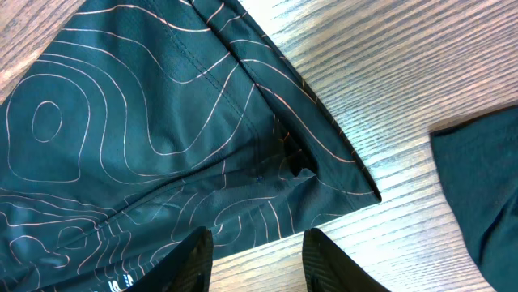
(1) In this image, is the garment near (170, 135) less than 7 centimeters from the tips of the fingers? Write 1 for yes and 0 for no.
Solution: 0
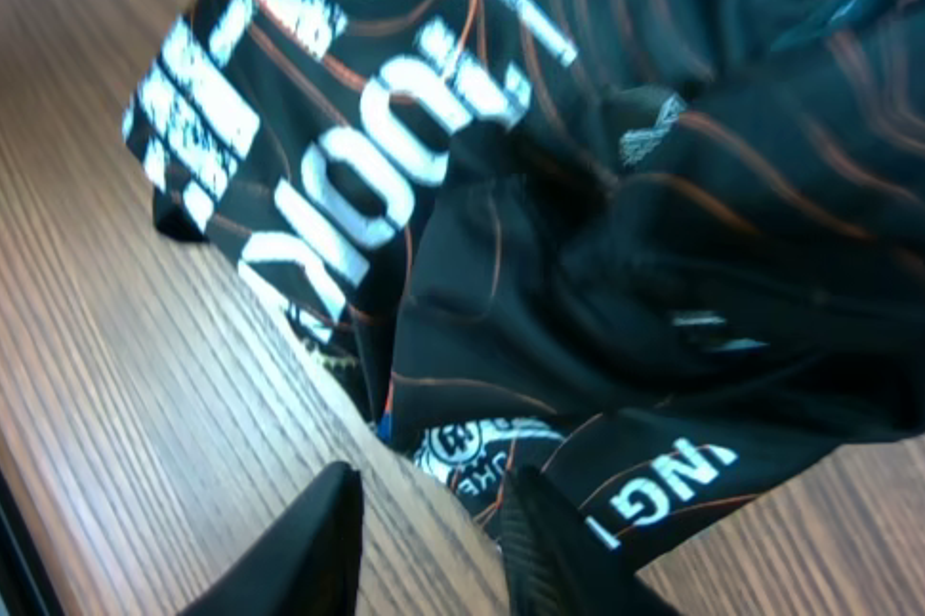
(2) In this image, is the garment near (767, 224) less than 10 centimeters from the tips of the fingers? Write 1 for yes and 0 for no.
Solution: 1
